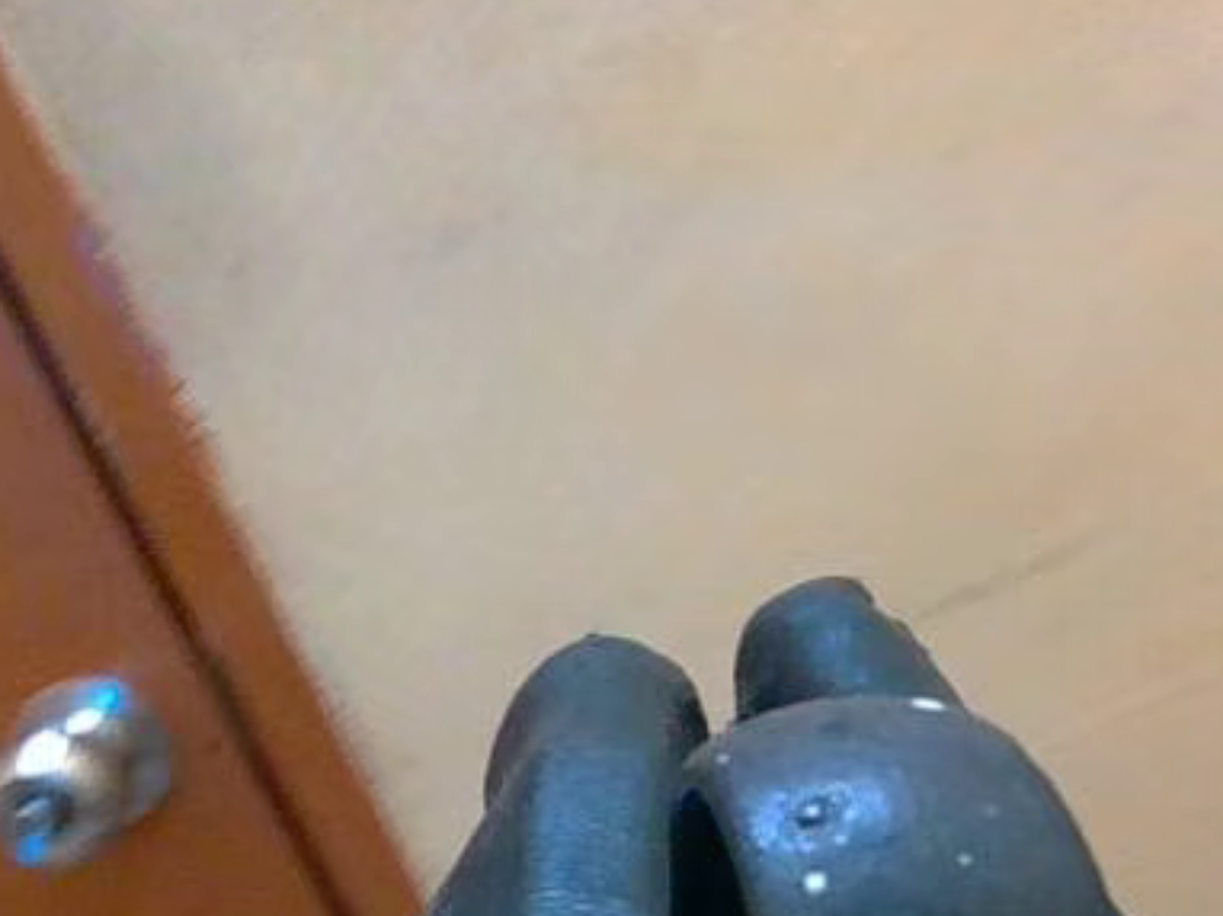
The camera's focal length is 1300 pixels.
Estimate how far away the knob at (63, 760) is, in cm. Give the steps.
Physical size ≈ 5.4 cm
Opposite edges: (24, 709), (117, 831)
Size in pixels = √((117 - 24)² + (831 - 709)²) = 153 px
Depth = focal length × physical size / size in pixels = 1300 × 5.4 / 153 = 45.9 cm
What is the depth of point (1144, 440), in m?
0.468
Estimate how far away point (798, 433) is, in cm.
45.3
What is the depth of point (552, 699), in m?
0.086
